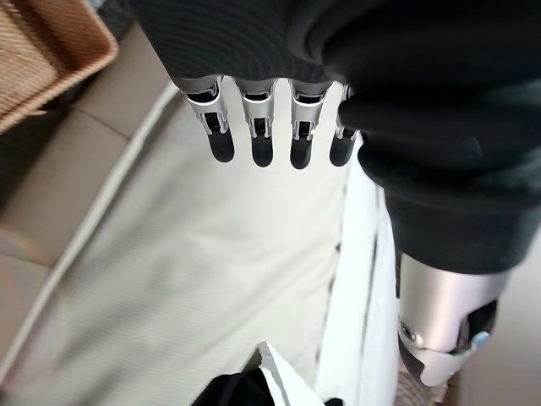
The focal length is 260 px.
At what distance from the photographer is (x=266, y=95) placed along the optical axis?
137mm

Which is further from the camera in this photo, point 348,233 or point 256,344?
point 348,233

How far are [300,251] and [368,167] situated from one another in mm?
429

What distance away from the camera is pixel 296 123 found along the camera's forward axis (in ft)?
0.495

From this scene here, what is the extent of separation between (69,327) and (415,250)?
389mm

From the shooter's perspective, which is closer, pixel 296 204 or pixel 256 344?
pixel 256 344

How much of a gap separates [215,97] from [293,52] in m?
0.066

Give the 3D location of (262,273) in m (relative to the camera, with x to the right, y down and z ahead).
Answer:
(-0.021, 0.088, 0.406)

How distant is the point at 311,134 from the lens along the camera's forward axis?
0.158 m

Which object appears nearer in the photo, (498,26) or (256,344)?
(498,26)

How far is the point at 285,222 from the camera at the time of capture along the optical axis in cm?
45.2

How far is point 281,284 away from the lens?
1.449 feet

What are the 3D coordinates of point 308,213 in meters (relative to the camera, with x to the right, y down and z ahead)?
(0.063, -0.006, 0.510)

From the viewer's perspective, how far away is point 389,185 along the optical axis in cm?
6.2

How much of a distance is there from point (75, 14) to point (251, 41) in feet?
1.534

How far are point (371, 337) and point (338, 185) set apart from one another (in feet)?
1.850

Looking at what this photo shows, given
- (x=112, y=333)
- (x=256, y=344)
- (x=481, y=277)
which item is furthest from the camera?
(x=256, y=344)

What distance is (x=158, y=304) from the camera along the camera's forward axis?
320 mm

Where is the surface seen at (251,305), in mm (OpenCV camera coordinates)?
(-36, 131, 386)

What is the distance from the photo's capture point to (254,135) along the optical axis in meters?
0.164

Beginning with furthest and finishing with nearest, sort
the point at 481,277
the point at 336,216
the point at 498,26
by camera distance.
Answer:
the point at 336,216 > the point at 481,277 > the point at 498,26

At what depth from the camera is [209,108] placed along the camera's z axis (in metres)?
0.126

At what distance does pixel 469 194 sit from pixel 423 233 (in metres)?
0.015
